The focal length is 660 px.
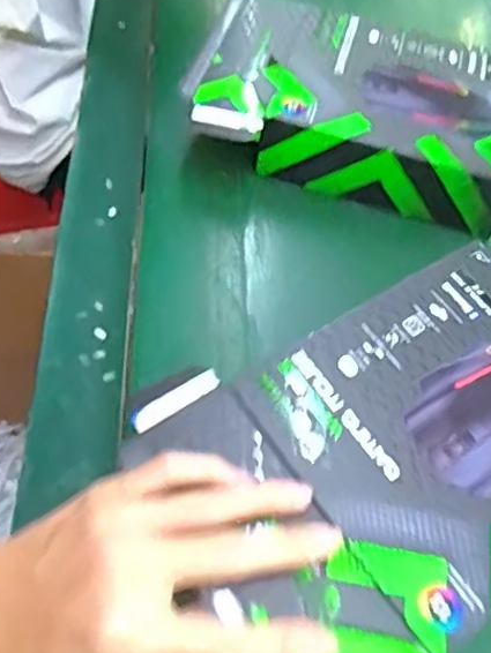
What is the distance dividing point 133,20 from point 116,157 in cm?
17.8

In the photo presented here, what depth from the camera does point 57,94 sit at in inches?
29.12

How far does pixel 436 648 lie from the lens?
0.27m

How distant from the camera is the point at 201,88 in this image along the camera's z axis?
0.47 m

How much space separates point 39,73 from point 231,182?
351mm

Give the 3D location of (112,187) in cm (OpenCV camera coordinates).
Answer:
(-9.4, -9.9, 47.3)

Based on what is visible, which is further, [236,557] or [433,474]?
[433,474]

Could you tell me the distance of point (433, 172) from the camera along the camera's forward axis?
0.46 m

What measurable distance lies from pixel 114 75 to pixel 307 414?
1.172 feet

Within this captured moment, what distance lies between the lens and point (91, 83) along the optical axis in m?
0.54

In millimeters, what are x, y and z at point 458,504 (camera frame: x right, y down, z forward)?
(100, 84, 306)

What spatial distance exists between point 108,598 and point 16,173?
626 mm

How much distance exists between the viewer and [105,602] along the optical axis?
0.25 meters

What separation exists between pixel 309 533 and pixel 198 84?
1.084 ft

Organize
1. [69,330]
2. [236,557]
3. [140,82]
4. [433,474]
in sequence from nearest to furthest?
[236,557], [433,474], [69,330], [140,82]

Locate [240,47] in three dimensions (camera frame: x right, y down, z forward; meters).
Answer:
(-0.003, -0.211, 0.503)

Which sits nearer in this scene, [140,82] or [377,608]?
[377,608]

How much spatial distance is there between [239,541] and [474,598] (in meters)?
0.11

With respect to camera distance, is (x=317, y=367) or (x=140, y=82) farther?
(x=140, y=82)

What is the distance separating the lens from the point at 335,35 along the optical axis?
520mm

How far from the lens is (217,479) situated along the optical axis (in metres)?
0.30

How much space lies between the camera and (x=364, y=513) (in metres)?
0.30

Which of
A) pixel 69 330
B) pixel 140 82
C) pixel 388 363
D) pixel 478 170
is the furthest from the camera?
pixel 140 82
